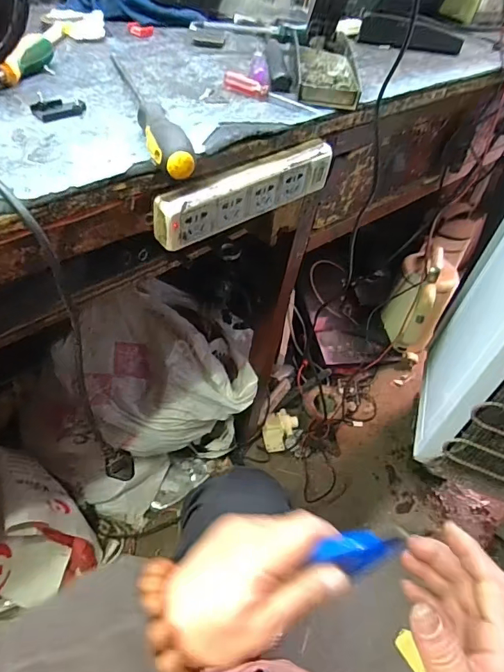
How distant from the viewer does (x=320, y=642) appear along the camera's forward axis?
837mm

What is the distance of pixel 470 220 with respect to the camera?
1329 millimetres

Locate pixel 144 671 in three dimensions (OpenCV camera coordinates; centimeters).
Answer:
(-6.8, 21.1, 27.9)

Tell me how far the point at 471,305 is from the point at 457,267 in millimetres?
667

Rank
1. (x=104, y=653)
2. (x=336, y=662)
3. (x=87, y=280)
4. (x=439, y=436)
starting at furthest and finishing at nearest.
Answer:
(x=336, y=662)
(x=439, y=436)
(x=87, y=280)
(x=104, y=653)

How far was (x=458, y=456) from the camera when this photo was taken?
757 mm

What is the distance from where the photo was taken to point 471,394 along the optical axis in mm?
648

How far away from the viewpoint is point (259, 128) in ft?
1.43

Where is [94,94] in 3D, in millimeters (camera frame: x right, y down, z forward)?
(-165, -253, 464)

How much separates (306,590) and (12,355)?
91.8 cm

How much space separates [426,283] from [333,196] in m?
0.67

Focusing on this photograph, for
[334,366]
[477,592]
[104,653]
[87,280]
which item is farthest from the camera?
[334,366]

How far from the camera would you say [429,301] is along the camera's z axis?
117.8cm

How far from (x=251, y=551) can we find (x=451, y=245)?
4.360 ft

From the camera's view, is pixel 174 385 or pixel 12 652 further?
pixel 174 385

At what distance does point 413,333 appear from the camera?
1.24 m

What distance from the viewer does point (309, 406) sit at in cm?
111.0

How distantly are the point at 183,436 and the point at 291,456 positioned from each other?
31.6 centimetres

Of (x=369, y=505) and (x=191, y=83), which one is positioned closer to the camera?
(x=191, y=83)

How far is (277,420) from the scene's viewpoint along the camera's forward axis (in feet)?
3.62

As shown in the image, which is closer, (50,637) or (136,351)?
(50,637)

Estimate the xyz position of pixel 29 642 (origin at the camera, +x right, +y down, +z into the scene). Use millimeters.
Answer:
(-145, 200, 288)

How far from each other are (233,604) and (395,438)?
97.9 cm
